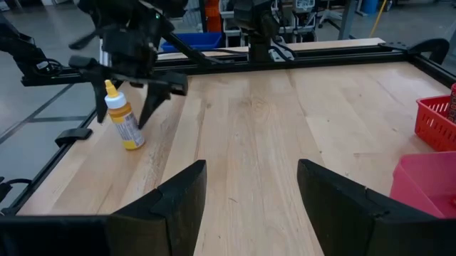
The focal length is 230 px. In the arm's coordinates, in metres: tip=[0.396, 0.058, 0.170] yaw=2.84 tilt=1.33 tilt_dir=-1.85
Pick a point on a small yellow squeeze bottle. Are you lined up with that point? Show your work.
Small yellow squeeze bottle: at (122, 122)
Spot straight below the gripper: below the image
Gap right in the image ≈ -0.184 m
Gap up in the image ≈ 0.215 m
Image right, in the arm's axes = (cos(yaw), sin(yaw)) = (cos(2.84), sin(2.84)) = (-0.955, 0.297)
Image up, in the arm's axes = (-sin(yaw), cos(yaw)) = (-0.297, -0.955)
Move = gap right × image right + gap up × image up = -0.184 × (-0.955, 0.297) + 0.215 × (-0.297, -0.955) = (0.112, -0.260) m
Target = tip + move = (0.396, 0.058) + (0.112, -0.260) = (0.508, -0.202) m
Length of the move = √(0.112² + (-0.260)²) = 0.283 m
Lined up (within 0.02 m)? 0.283 ≥ 0.02, so no
